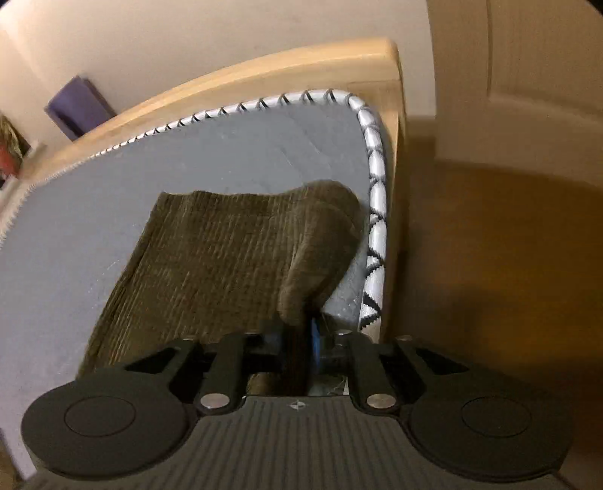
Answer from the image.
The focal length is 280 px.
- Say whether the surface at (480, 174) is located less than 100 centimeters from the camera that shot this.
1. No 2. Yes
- 2
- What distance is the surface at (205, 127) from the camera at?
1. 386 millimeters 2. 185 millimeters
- 1
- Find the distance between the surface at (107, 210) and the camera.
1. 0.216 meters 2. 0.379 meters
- 2
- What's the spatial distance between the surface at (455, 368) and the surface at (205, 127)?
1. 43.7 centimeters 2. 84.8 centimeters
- 1
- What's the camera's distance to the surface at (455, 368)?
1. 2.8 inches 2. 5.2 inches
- 1
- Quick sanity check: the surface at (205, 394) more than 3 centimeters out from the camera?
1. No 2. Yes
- 2
